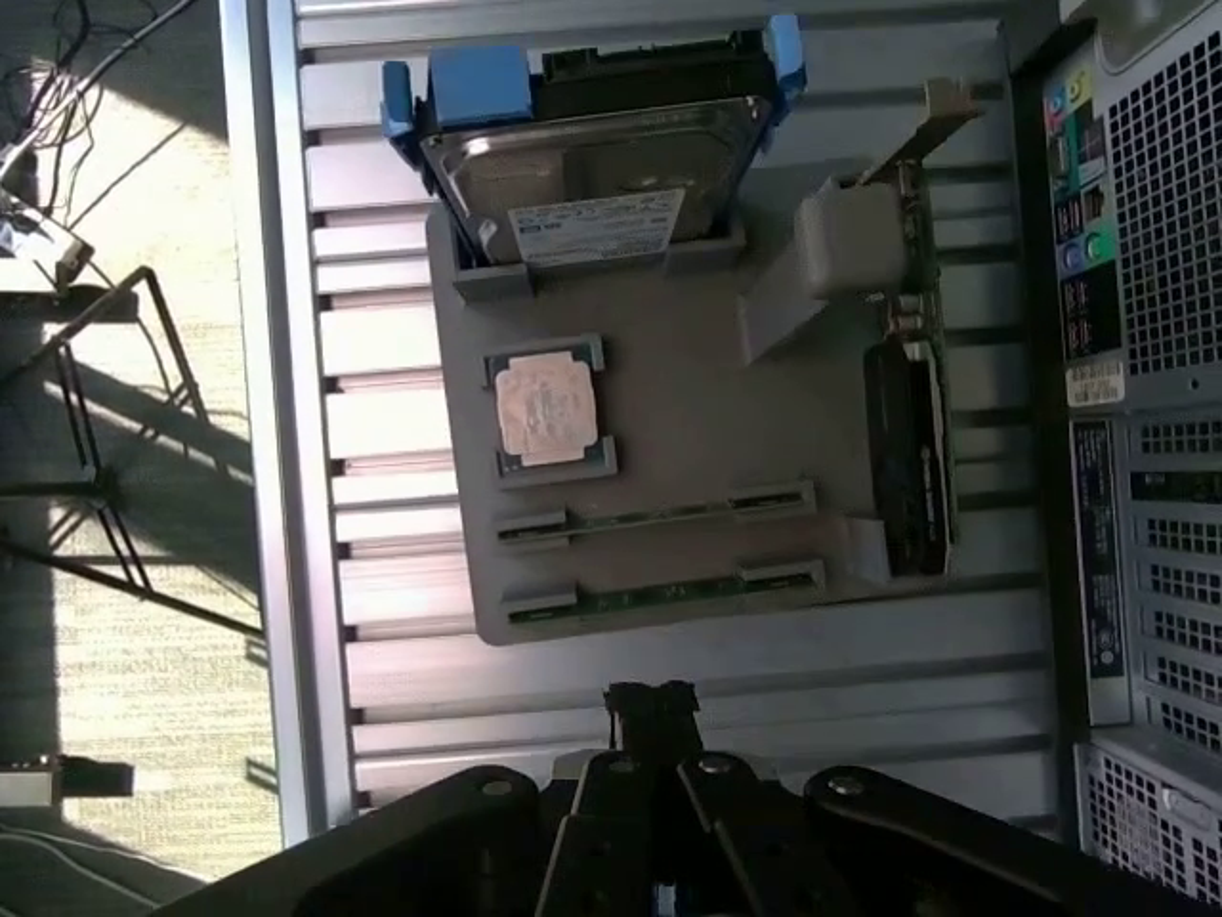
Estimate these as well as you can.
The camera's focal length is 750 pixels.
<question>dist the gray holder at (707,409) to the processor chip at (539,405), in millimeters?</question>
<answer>78</answer>
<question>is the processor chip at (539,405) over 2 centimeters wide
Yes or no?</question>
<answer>Yes.</answer>
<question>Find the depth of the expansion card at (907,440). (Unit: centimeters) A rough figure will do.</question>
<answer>29</answer>
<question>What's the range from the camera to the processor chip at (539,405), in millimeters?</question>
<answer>339</answer>
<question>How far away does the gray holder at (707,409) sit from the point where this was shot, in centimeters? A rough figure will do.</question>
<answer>35</answer>
